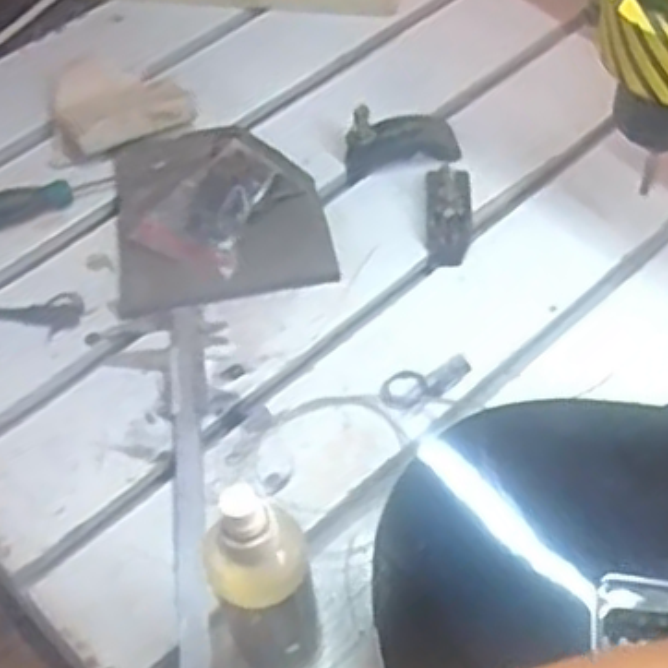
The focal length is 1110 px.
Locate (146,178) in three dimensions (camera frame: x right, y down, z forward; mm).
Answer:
(-137, -116, 845)

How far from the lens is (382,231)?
814 millimetres

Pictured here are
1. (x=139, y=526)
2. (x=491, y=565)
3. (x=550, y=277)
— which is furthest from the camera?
(x=550, y=277)

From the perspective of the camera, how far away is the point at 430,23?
0.95 m

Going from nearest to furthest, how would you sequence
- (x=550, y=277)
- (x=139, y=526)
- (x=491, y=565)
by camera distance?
1. (x=491, y=565)
2. (x=139, y=526)
3. (x=550, y=277)

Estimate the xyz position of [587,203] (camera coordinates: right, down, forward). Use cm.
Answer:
(19.3, -9.9, 82.9)

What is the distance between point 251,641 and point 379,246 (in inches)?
11.72

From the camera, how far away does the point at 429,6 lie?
96.0 centimetres

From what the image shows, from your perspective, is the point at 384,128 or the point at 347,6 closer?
the point at 384,128

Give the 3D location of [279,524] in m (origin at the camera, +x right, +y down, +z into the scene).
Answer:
(-0.025, 0.091, 0.543)

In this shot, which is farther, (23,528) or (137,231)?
(137,231)

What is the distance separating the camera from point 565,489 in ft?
2.02

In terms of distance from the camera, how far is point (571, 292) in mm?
779

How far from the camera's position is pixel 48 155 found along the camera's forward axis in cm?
88.5

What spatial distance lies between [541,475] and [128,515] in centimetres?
25.8

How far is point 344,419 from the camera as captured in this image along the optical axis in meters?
0.73

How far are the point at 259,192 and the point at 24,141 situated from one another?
0.21 m

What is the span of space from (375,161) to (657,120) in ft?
0.86

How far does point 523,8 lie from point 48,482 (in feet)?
1.85

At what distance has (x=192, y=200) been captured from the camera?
0.80m

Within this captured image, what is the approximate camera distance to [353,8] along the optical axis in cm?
95.5
